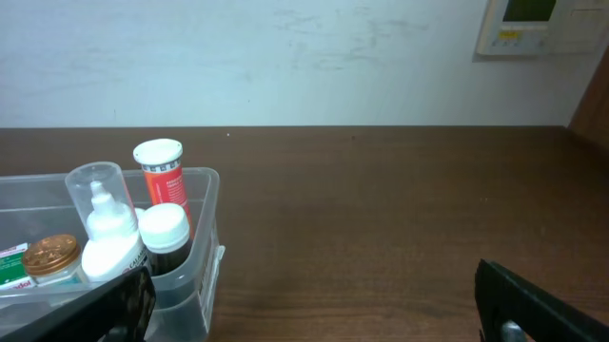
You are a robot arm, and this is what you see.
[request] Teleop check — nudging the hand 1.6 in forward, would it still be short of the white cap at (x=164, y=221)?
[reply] Yes
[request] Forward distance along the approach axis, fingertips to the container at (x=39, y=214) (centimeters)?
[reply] Around 18.1 cm forward.
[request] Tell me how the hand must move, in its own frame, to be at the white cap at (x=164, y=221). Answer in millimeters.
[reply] The gripper should go 91 mm left, 44 mm down and 97 mm forward.
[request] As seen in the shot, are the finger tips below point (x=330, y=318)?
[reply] No.
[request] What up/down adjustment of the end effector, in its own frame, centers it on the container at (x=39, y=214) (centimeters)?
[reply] The up/down offset of the container at (x=39, y=214) from the tool axis, in the end effector's frame, is 9.3 cm down.
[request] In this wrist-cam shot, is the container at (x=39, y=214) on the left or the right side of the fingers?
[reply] Looks like left.
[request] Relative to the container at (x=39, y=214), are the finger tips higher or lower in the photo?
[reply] The finger tips are lower in the photo.
